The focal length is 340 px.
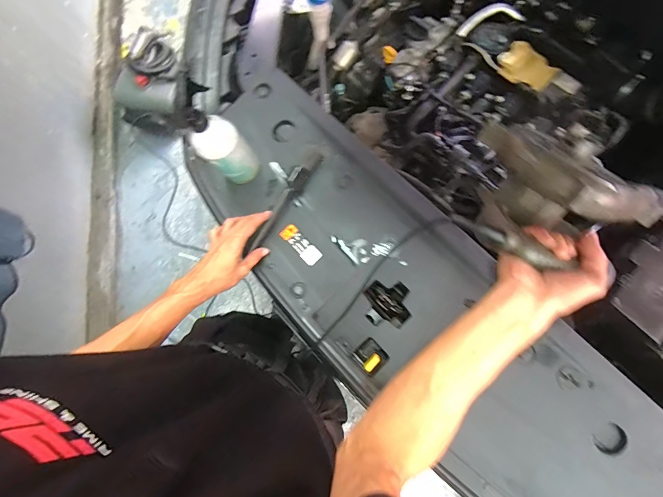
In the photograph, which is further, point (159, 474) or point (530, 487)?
point (530, 487)

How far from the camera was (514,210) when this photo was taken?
420mm

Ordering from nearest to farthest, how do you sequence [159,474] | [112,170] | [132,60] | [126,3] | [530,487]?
[159,474], [530,487], [132,60], [112,170], [126,3]

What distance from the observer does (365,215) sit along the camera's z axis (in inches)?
24.30

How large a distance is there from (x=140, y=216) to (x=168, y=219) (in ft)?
0.460

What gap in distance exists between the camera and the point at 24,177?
1.408 m

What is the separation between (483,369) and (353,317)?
26.3 centimetres

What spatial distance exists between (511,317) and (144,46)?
1.775 m

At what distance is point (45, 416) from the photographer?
233 millimetres

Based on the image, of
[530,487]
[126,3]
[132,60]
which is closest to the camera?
[530,487]

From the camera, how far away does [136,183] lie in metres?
1.689

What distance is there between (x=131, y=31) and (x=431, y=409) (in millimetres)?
2387

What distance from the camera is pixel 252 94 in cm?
68.2

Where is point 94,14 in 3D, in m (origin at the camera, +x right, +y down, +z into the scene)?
(-1.201, -1.198, 1.753)

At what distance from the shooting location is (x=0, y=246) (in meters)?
0.919

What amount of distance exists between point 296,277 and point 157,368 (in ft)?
0.932

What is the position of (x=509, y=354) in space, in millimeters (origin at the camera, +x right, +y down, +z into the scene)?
(192, 113, 359)

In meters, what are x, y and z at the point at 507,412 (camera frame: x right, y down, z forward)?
(0.283, 0.261, 0.538)

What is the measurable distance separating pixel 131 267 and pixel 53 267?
0.906 ft

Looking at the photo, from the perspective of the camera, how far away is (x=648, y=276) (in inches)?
22.32

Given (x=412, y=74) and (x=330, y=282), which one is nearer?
(x=330, y=282)

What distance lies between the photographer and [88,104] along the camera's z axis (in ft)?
5.131
